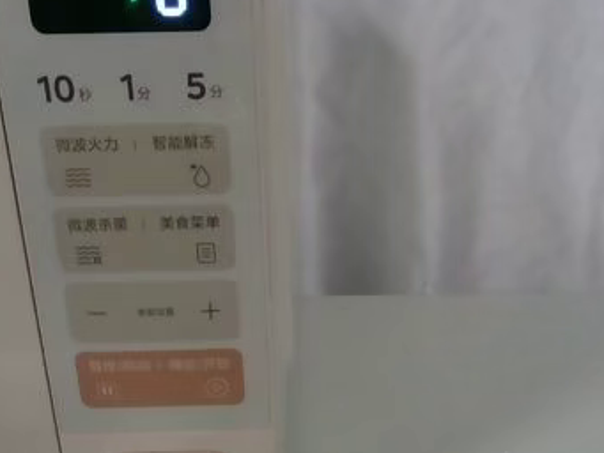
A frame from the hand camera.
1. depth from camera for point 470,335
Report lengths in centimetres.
The camera is separated from point 470,335 by 45.4 centimetres.
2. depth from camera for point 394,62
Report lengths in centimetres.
The camera is separated from point 394,62 by 54.9 centimetres.
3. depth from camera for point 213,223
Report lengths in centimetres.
The camera is separated from point 213,223 by 23.0 centimetres.
